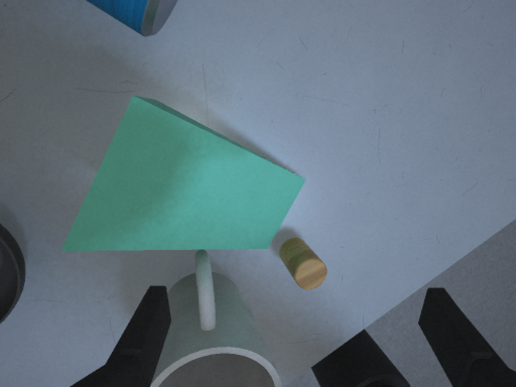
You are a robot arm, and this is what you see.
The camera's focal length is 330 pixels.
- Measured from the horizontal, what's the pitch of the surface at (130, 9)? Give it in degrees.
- 58°
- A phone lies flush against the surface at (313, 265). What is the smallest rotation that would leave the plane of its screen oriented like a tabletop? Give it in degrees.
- 2°
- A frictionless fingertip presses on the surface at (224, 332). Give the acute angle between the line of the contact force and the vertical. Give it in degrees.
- 89°
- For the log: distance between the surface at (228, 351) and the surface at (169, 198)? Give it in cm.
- 9.7 centimetres
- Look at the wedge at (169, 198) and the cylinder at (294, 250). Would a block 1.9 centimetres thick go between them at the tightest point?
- no
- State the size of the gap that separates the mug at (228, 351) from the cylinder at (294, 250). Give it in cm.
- 4.2 centimetres
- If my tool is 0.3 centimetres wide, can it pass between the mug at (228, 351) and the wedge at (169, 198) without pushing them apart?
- yes
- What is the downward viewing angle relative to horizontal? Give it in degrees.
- 70°
